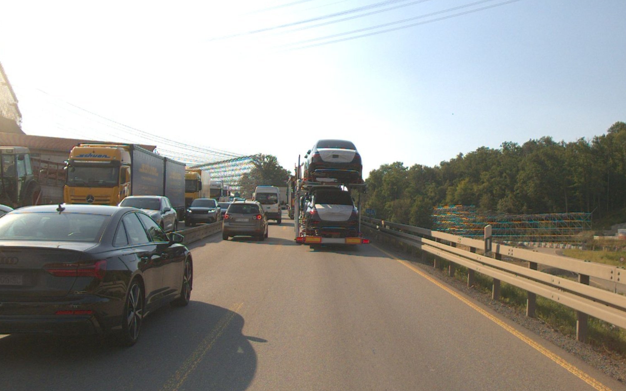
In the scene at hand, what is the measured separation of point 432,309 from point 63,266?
19.0 ft

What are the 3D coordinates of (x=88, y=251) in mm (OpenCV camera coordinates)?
(-2008, 476, 6079)

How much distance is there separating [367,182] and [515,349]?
54.7 feet

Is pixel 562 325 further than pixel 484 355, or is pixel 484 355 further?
pixel 562 325

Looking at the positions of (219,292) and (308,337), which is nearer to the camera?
(308,337)

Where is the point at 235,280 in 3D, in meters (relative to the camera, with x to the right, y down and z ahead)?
(-1.52, 1.61, 13.37)

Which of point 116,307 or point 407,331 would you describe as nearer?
point 116,307

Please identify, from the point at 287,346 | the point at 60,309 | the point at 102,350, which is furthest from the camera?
the point at 287,346

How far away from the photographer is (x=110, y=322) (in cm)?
643

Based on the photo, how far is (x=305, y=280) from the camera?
13591mm

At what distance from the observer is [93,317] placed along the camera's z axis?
5.89 m

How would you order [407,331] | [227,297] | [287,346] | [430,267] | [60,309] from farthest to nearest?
1. [430,267]
2. [227,297]
3. [407,331]
4. [287,346]
5. [60,309]

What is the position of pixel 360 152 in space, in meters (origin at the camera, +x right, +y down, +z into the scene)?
(1.60, -1.38, 22.57)

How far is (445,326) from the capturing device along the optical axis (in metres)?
8.47

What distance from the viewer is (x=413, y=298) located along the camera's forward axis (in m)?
11.1

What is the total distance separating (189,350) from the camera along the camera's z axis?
23.0 feet

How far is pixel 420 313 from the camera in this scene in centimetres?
957

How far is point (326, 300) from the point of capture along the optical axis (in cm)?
1090

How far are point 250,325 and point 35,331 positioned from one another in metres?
3.36

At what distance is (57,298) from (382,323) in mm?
4382

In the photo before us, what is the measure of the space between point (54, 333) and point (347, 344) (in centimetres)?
314

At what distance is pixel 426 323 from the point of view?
8.62 metres

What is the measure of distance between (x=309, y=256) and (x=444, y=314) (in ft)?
35.4
